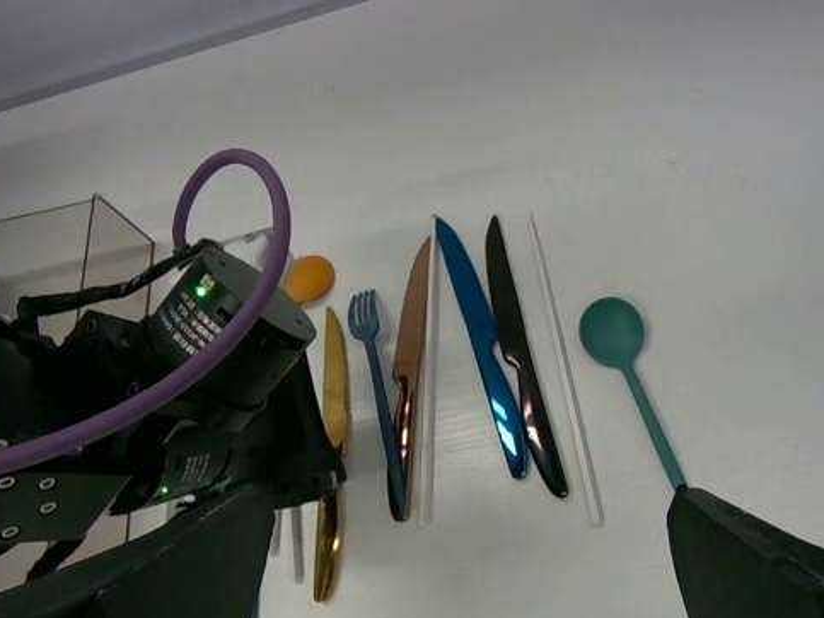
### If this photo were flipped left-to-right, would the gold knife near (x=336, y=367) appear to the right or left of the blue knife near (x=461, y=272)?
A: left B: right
B: right

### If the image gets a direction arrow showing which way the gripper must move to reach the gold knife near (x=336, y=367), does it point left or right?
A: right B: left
B: left

